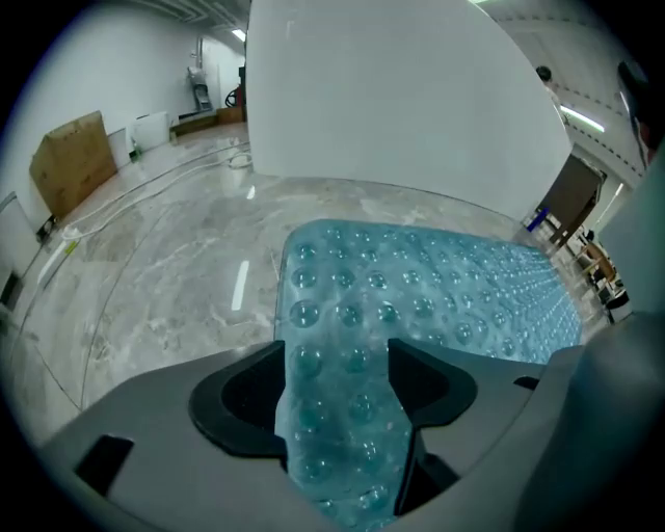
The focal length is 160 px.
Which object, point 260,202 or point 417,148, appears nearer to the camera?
point 260,202

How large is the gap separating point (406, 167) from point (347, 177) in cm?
15.9

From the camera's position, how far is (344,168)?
1.107 ft

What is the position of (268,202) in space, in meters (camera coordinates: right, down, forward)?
(-0.118, -0.112, 0.255)

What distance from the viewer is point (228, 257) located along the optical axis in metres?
0.173

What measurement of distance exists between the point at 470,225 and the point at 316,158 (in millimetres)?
427

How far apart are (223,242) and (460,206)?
614mm

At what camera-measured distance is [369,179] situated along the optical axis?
0.366 metres

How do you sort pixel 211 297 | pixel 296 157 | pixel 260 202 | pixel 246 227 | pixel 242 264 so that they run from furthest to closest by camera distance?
1. pixel 296 157
2. pixel 260 202
3. pixel 246 227
4. pixel 242 264
5. pixel 211 297

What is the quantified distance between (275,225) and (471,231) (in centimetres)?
45.1

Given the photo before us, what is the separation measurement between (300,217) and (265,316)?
160 millimetres

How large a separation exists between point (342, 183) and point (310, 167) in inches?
3.27

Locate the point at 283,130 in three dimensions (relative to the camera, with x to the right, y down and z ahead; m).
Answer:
(-0.107, -0.276, 0.254)

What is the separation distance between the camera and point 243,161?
37.3cm

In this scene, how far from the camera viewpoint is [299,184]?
0.312 metres

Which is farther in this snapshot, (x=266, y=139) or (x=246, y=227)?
(x=266, y=139)

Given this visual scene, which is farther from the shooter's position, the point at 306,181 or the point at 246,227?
the point at 306,181

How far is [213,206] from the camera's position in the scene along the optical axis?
230mm

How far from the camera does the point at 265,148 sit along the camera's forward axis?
0.283 metres

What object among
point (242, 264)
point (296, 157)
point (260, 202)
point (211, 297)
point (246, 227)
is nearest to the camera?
point (211, 297)

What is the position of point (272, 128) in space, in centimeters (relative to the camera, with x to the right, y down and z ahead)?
(-12.9, -28.2, 24.9)

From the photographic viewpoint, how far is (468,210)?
401 millimetres

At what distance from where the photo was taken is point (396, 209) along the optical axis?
0.310 meters
